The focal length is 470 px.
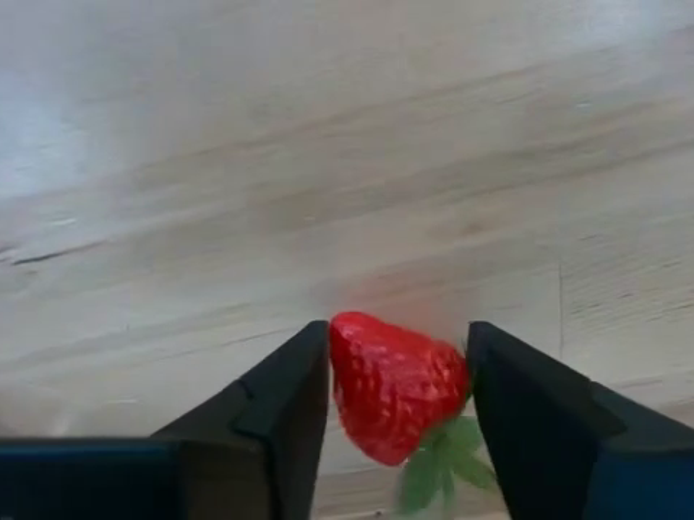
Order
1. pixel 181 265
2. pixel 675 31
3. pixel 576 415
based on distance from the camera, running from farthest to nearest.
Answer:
1. pixel 181 265
2. pixel 675 31
3. pixel 576 415

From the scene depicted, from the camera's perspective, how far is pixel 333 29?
86mm

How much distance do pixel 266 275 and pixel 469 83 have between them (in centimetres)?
6.3

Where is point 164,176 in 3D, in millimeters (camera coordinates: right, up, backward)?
(-39, 18, -101)

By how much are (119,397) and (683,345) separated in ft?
0.53

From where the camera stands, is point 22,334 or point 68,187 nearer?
point 68,187

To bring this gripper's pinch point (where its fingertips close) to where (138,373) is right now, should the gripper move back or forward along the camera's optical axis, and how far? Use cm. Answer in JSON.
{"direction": "forward", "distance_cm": 2.3}

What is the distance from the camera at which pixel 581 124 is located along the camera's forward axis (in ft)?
0.31

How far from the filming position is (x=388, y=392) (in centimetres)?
9.7

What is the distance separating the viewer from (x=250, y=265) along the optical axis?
0.11 m

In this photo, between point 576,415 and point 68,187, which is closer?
point 576,415

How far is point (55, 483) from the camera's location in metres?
0.04

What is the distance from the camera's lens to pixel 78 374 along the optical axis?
13.3 cm

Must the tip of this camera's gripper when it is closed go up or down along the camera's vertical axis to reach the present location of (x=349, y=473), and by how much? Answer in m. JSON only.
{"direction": "down", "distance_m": 0.050}

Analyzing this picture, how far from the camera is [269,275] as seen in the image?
4.52 inches

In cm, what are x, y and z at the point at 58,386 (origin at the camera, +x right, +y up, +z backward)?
(-8.2, -3.6, -13.5)

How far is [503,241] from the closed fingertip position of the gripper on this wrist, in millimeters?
33

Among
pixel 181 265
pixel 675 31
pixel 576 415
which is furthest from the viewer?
pixel 181 265

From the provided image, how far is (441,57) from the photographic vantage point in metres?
0.09

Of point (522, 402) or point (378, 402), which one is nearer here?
point (522, 402)

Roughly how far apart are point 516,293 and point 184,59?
0.09 m

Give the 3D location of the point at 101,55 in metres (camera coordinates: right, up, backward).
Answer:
(-0.045, 0.038, -0.089)

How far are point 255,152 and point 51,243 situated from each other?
0.175ft

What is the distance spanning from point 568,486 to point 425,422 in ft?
0.12

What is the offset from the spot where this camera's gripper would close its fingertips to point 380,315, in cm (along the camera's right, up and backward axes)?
(-0.6, 0.6, -1.1)

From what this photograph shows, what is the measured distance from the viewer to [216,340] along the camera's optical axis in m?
0.12

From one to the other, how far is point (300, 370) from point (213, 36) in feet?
0.20
